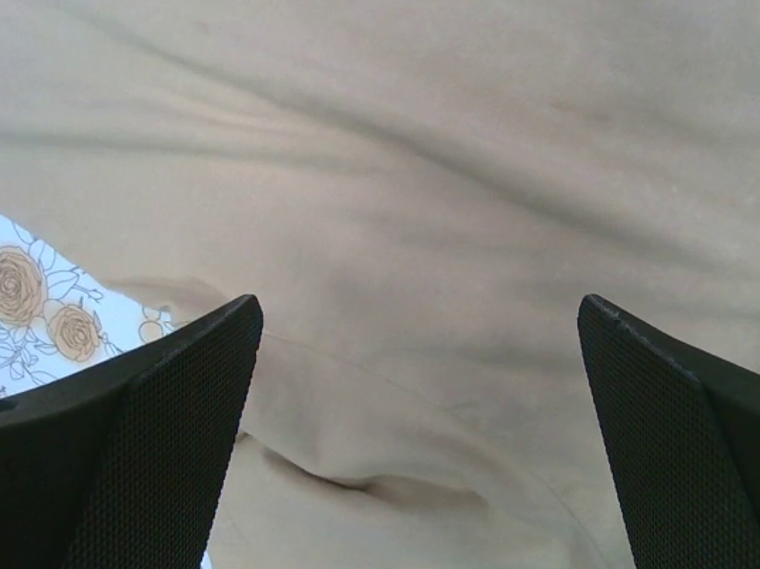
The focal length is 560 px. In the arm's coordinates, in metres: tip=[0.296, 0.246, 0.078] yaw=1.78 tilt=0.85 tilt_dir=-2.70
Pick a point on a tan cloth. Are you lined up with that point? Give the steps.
Tan cloth: at (425, 118)
Spot straight below the gripper: (461, 280)
Offset right in the picture ≈ -0.014 m
Offset up in the picture ≈ 0.060 m
Picture right, in the arm's axes = (cos(yaw), sin(yaw)) = (cos(1.78), sin(1.78)) = (-0.208, 0.978)
Picture up, in the arm's axes = (-sin(yaw), cos(yaw)) = (-0.978, -0.208)
Move = offset right × picture right + offset up × picture up = -0.014 × (-0.208, 0.978) + 0.060 × (-0.978, -0.208) = (-0.056, -0.026) m
Target = tip + move = (0.296, 0.246) + (-0.056, -0.026) = (0.240, 0.220) m
Distance to move = √((-0.056)² + (-0.026)²) = 0.062 m
Lined up (within 0.02 m)? 0.062 ≥ 0.02, so no
